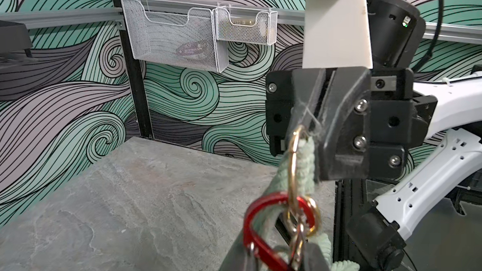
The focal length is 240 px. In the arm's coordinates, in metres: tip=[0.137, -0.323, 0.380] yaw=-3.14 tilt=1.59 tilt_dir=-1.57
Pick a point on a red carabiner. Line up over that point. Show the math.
Red carabiner: at (264, 235)
Where the gripper would land: (276, 256)
Error right in the picture ≈ -0.006 m
Error up in the picture ≈ -0.001 m
Picture right, in the arm's axes = (cos(yaw), sin(yaw)) = (cos(-3.14), sin(-3.14)) = (-1.000, -0.002)
Picture up, in the arm's axes = (-sin(yaw), cos(yaw)) = (0.002, -1.000)
Move = error right × picture right + error up × picture up = -0.006 × (-1.000, -0.002) + (-0.001) × (0.002, -1.000) = (0.006, 0.001) m
Target = tip + move = (0.137, -0.323) + (0.006, 0.001) = (0.143, -0.322) m
Length of the move = √(0.006² + 0.001²) = 0.006 m
Already lined up (within 0.02 m)? 0.006 < 0.02, so yes
